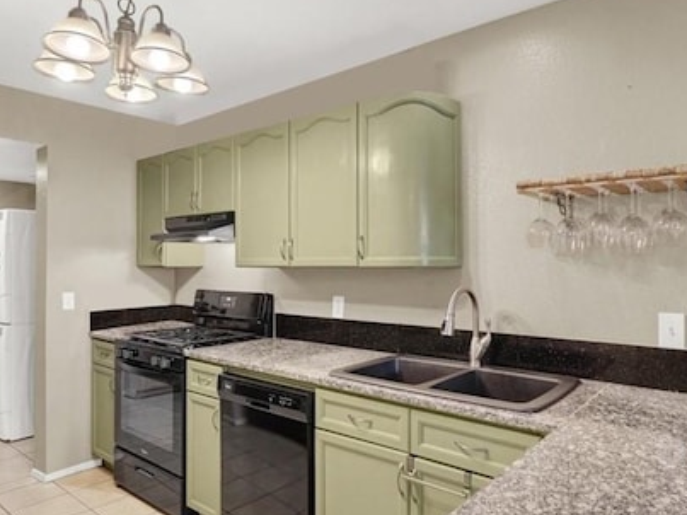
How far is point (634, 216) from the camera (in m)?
1.786
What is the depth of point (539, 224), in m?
2.044
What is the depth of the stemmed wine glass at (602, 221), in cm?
188.4
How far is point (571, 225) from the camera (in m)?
1.964
